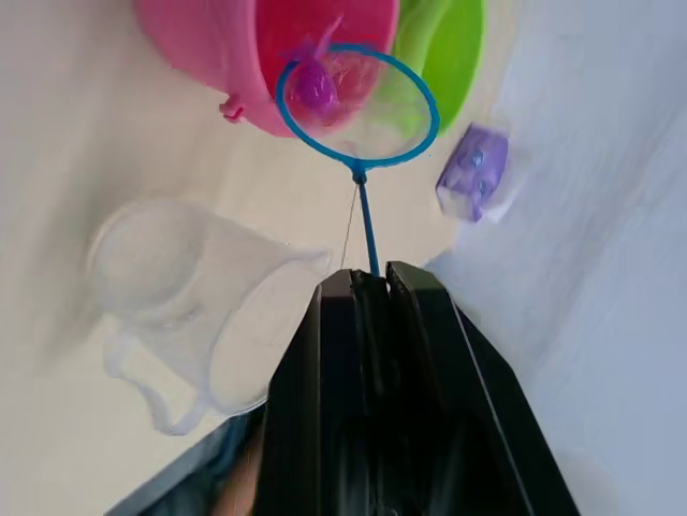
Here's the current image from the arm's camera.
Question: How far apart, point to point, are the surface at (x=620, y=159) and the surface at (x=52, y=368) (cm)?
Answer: 78.3 centimeters

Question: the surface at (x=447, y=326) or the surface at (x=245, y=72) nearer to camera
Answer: The surface at (x=447, y=326)

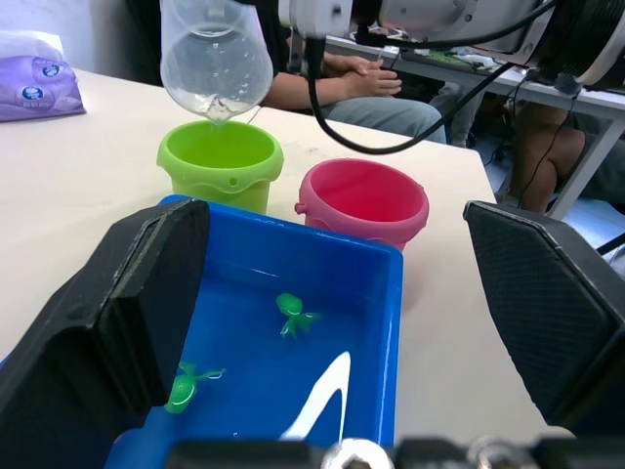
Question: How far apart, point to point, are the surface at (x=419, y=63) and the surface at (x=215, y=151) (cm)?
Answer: 80.9 centimeters

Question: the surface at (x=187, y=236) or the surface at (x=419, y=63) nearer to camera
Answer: The surface at (x=187, y=236)

